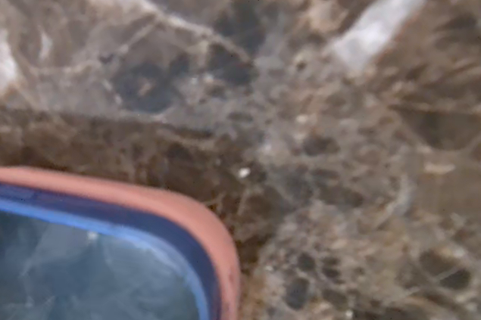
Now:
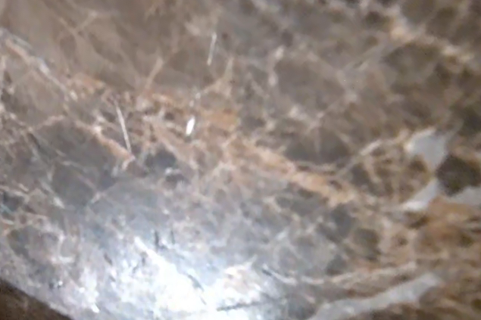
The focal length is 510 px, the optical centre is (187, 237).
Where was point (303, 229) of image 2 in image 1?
out of view
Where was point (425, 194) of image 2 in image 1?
out of view
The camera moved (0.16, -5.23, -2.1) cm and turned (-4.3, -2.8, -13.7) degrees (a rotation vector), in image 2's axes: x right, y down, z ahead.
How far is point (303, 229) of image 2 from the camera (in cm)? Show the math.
Same point in image 1: out of view, so can't triangulate
Depth by eye: about 8.5 cm
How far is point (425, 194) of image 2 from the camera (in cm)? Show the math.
Same point in image 1: out of view, so can't triangulate
Depth by eye: about 7.6 cm
